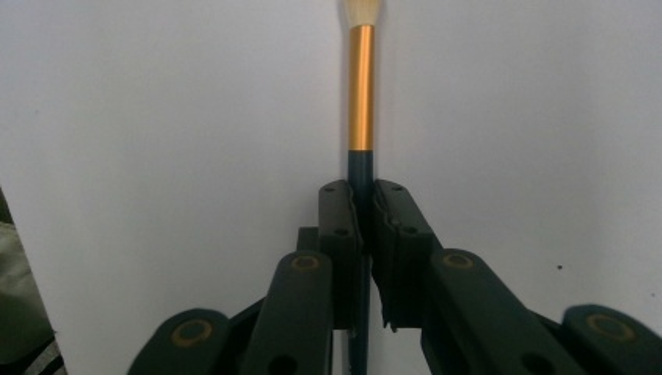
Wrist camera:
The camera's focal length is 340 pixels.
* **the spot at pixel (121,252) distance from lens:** 0.118 m.
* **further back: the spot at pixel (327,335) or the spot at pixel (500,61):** The spot at pixel (500,61).
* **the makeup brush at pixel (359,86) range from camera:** 0.086 m.
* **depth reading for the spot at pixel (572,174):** 0.111 m.
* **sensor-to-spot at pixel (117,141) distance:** 0.110 m.
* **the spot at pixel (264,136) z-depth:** 0.110 m.
